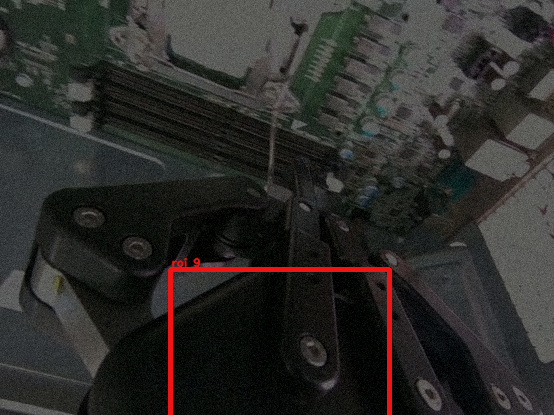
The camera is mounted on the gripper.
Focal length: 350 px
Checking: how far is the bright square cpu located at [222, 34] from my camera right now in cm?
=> ~16.0 cm.
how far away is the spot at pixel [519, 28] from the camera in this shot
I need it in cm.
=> ~14.6 cm.
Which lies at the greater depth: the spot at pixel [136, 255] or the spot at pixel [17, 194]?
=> The spot at pixel [17, 194].
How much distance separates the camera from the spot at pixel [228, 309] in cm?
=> ~7.2 cm.
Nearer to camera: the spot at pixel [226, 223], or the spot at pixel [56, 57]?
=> The spot at pixel [226, 223].
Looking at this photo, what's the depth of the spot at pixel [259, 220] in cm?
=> ~10.8 cm.
